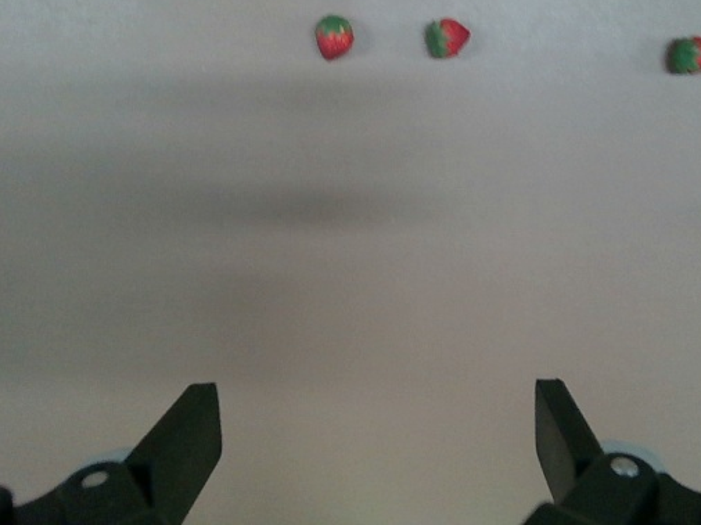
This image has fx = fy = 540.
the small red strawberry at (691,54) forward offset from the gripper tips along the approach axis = 28.6 centimeters
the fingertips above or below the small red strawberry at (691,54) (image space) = below
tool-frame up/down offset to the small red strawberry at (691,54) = 14.2 centimeters up
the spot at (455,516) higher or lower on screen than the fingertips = lower
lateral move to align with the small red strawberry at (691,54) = 24.0 centimeters right
